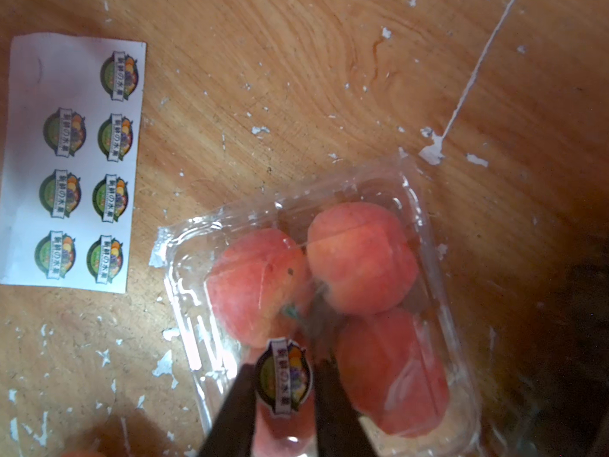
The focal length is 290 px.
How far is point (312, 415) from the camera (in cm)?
9.9
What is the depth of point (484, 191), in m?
0.137
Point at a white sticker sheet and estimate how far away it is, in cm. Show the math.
Pixel: (75, 84)
Edges: (4, 156), (136, 169)
Apparent size = √((136 − 4)² + (169 − 156)²) = 133 px
Real size ≈ 7.2 cm
Distance from the camera = focal length × real size ÷ apparent size = 290 × 7.2 ÷ 133 = 15.7 cm
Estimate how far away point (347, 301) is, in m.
0.106
